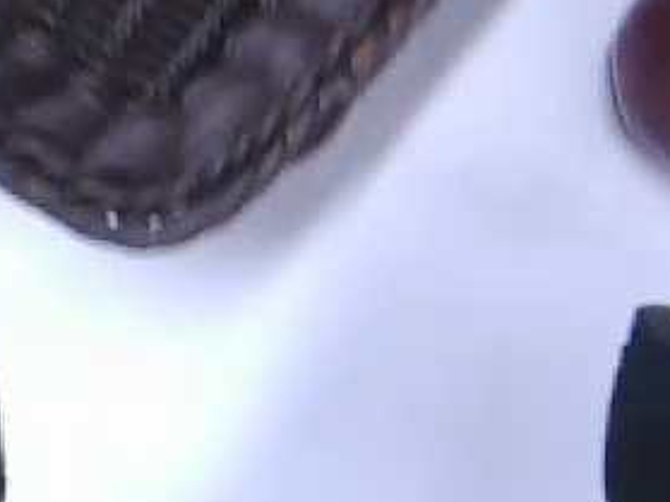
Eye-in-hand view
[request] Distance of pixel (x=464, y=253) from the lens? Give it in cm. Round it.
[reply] That's 37 centimetres.
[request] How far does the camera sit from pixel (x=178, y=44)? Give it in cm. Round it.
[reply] Close to 35 centimetres.
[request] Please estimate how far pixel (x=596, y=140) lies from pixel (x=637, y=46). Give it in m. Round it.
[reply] Looks like 0.06 metres.
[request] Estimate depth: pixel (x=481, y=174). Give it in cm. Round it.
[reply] 37 centimetres from the camera.
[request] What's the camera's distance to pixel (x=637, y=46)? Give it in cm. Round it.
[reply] Roughly 31 centimetres from the viewpoint.
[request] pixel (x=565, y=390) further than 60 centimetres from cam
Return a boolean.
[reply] false
